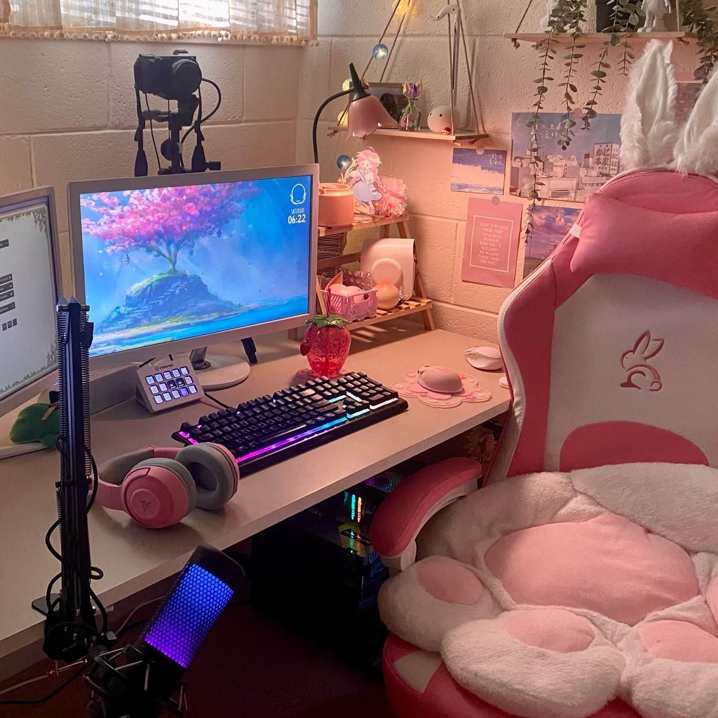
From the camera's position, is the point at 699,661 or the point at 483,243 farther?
the point at 483,243

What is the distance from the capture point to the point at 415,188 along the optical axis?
7.03ft

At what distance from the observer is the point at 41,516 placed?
1.22m

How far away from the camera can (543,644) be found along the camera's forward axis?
127 centimetres

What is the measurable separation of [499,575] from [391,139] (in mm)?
1171

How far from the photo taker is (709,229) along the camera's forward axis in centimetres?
141

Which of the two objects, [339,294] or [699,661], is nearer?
[699,661]

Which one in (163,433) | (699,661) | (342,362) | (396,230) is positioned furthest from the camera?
(396,230)

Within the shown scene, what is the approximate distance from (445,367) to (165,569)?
89 centimetres

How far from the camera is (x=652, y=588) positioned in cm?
140

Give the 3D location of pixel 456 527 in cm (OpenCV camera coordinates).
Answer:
(18, 31, 153)

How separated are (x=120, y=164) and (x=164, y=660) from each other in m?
1.31

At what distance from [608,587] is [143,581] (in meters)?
0.77

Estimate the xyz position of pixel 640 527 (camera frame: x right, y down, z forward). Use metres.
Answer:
(0.51, 0.31, 1.52)

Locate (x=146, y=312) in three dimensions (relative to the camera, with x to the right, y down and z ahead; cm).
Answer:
(-41, -9, 160)

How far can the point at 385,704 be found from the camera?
1873 mm

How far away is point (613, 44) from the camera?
1.61 m

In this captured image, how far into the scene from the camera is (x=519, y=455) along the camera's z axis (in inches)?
63.8

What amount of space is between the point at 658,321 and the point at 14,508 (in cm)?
113

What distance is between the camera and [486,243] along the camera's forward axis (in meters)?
2.04

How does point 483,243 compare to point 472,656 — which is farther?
point 483,243

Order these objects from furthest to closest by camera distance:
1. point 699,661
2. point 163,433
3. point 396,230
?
point 396,230 > point 163,433 > point 699,661

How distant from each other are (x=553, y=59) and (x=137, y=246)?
985 mm
